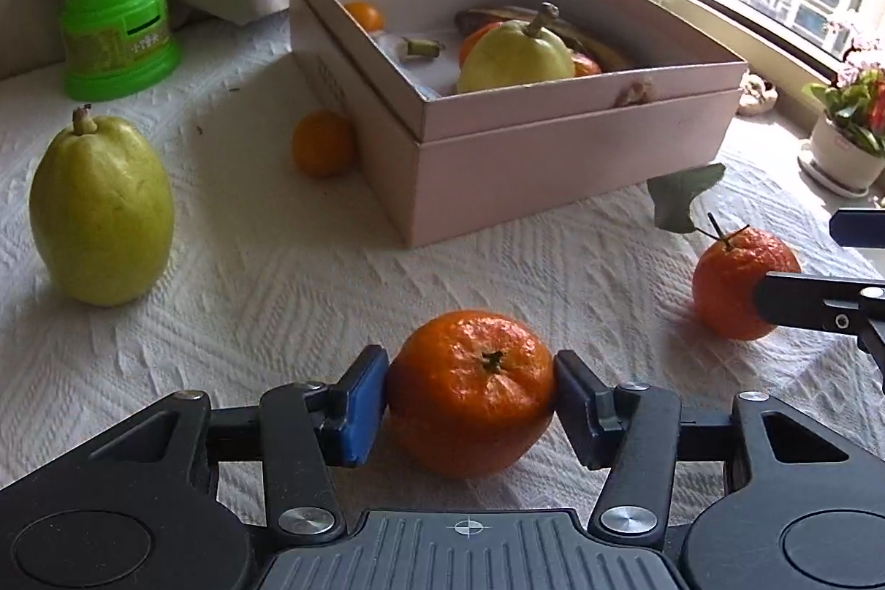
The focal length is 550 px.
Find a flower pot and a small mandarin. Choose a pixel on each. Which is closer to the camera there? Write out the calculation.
Flower pot: pixel (845, 157), depth ≈ 128.3 cm
Small mandarin: pixel (323, 142), depth ≈ 23.6 cm
Comparison: 23.6 < 128.3
Closer to the camera: small mandarin
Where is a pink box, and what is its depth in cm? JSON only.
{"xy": [538, 157], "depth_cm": 22.1}
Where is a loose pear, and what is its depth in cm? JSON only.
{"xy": [100, 208], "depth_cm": 14.6}
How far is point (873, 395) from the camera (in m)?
0.187
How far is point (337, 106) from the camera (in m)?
0.263
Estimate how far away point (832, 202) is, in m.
1.304
